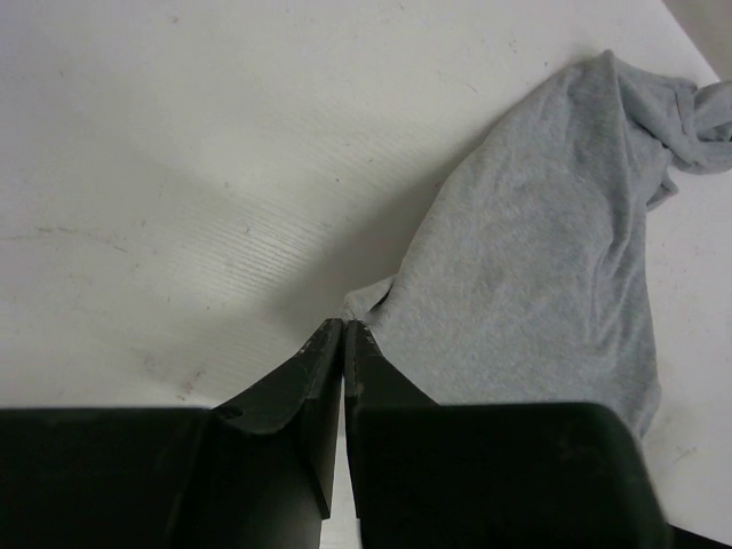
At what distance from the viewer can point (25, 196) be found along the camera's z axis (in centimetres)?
18.9

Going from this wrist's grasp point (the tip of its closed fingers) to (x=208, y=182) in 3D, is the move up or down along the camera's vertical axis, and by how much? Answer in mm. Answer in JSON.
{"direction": "up", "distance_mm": 67}

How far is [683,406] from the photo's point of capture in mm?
465

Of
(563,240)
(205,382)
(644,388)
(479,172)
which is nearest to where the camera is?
(205,382)

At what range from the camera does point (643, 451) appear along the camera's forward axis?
0.422 meters

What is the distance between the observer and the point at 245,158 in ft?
0.783

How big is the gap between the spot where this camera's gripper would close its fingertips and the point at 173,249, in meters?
0.114

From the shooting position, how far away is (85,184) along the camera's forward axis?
200 mm

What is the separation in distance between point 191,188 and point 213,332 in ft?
0.241

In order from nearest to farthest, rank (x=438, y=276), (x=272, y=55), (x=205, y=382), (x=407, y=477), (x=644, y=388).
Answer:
1. (x=407, y=477)
2. (x=205, y=382)
3. (x=272, y=55)
4. (x=438, y=276)
5. (x=644, y=388)

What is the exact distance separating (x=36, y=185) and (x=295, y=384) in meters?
0.174

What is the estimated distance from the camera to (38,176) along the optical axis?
19.1cm

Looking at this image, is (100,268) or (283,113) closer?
(100,268)

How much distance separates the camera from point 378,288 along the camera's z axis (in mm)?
256

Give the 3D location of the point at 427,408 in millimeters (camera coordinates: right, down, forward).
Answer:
(5, 10, 34)

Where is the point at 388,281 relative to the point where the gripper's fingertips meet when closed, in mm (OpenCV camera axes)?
(23, -16, 113)

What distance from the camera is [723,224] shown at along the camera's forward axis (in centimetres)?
53.7

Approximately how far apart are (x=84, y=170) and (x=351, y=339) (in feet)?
0.523

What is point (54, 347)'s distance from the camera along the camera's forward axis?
19.1 cm

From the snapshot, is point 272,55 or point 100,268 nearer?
point 100,268

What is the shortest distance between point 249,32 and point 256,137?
0.059m

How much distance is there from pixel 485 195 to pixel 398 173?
0.226 ft

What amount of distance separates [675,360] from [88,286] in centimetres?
53.0

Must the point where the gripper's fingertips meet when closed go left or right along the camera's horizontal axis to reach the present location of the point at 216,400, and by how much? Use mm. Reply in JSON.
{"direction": "left", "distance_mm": 66}

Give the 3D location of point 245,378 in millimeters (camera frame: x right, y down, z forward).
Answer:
(-59, 51, 233)

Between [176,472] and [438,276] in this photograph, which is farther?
[438,276]

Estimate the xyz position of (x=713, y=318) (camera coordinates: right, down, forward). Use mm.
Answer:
(411, 43, 509)
